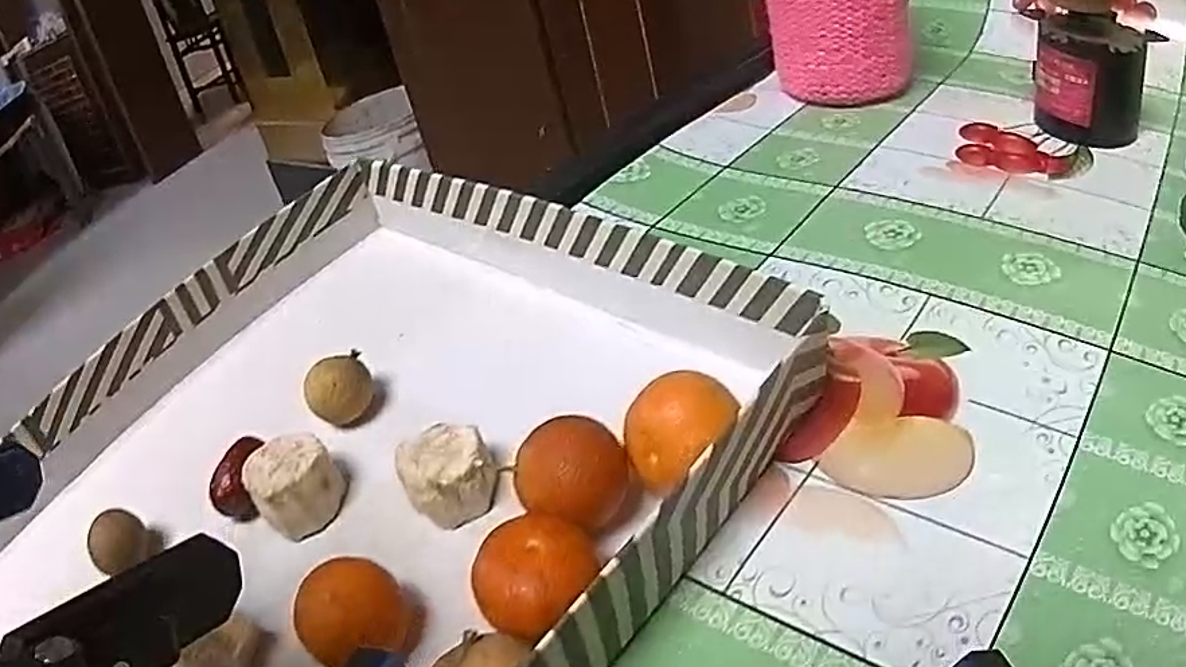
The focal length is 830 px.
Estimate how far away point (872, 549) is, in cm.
21.2
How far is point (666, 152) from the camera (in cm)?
39.1
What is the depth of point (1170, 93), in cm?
38.9
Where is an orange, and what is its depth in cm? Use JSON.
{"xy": [685, 406], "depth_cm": 21.3}
